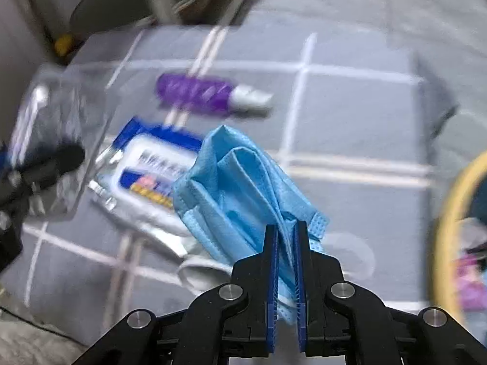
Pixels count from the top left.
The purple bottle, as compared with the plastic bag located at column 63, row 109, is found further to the right in the image.
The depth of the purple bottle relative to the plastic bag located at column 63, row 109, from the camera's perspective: farther.
